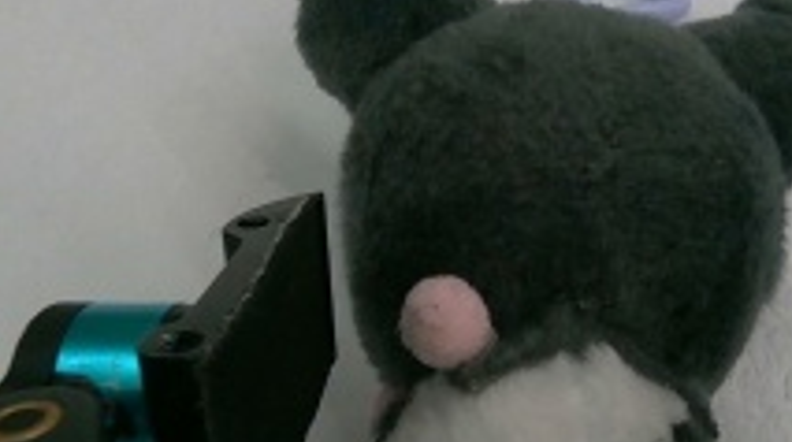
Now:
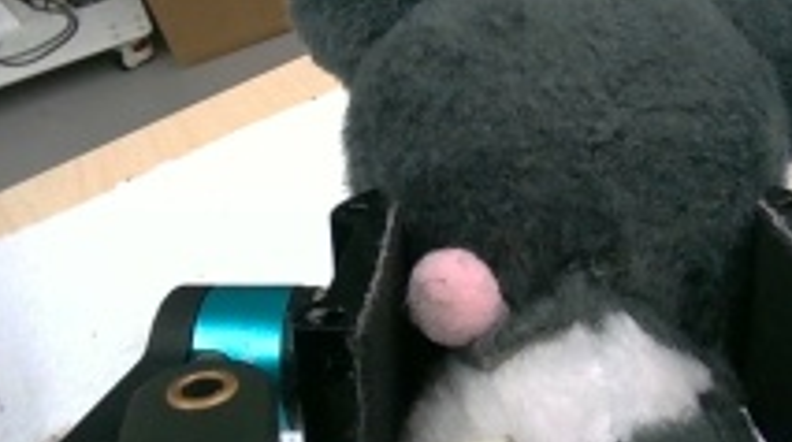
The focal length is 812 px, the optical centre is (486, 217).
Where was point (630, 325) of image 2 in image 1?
moved
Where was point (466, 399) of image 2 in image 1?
moved
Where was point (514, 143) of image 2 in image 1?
moved
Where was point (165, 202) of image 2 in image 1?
out of view
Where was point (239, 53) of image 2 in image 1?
out of view
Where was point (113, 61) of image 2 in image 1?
out of view
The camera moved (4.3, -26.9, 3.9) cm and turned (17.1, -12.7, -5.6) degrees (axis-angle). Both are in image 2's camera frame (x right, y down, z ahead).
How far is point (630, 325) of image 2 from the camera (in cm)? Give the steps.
Same point in image 1: it moved, so can't triangulate
Estimated depth ≈ 7.9 cm
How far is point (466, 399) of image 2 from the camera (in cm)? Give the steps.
Same point in image 1: it moved, so can't triangulate
Estimated depth ≈ 8.0 cm
